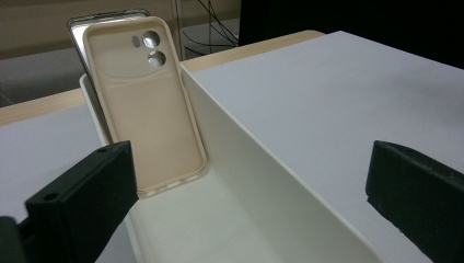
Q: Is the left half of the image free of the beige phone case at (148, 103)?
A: no
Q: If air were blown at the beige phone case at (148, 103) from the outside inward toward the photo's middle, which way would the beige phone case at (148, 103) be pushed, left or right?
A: right
